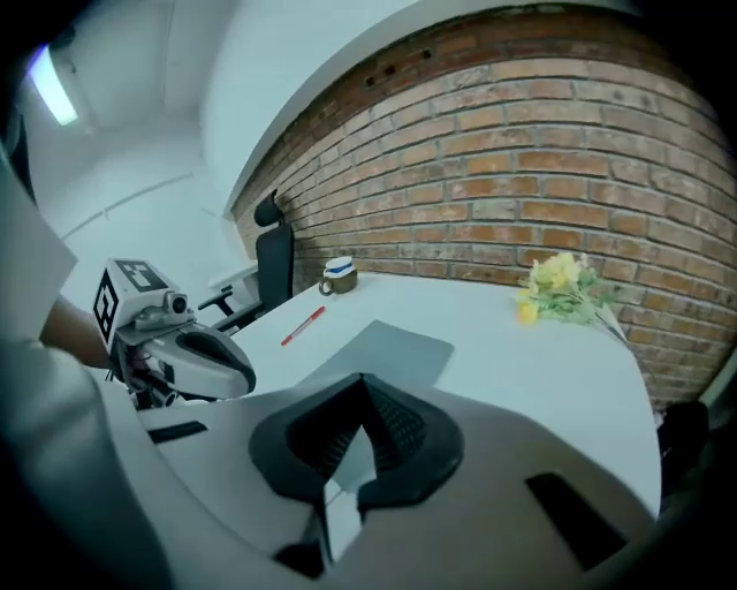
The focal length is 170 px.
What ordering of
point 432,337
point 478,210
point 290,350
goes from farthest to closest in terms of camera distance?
1. point 478,210
2. point 290,350
3. point 432,337

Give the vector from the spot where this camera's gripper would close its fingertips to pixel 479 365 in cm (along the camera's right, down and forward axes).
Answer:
(16.0, 4.8, 9.2)

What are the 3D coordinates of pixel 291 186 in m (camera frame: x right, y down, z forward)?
(-0.401, -0.571, 0.827)

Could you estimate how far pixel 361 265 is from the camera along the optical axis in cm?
77.1

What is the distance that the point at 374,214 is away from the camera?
0.600 m

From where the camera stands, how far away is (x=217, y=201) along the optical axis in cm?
160.1

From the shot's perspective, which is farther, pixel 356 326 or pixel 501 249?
pixel 501 249

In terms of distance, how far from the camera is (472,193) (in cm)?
37.4

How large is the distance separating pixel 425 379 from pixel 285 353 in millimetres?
263

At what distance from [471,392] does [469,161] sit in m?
0.493

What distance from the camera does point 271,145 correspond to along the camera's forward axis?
2.308ft

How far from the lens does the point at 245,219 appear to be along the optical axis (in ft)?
5.113

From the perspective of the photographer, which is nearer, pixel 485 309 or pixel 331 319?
pixel 485 309

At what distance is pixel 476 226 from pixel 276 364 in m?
0.571

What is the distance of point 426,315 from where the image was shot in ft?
1.064

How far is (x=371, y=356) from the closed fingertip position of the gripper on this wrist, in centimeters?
15.4

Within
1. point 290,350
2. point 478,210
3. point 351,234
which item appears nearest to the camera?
point 290,350

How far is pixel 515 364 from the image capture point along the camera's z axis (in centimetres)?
18.0

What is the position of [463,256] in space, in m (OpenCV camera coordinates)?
(0.289, -0.101, 0.470)

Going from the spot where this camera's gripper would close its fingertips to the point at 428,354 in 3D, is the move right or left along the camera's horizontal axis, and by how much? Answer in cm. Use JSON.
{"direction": "right", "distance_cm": 9.9}

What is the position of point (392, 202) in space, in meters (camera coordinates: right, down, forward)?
(0.087, -0.291, 0.534)

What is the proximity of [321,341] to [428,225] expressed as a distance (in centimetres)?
44.1

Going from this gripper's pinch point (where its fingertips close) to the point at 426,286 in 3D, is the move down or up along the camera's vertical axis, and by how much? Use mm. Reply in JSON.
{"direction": "up", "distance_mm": 64}

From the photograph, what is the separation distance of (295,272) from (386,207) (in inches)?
36.82

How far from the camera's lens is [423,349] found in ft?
0.803

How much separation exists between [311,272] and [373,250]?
1.836ft

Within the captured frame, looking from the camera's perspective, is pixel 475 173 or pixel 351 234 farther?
pixel 351 234
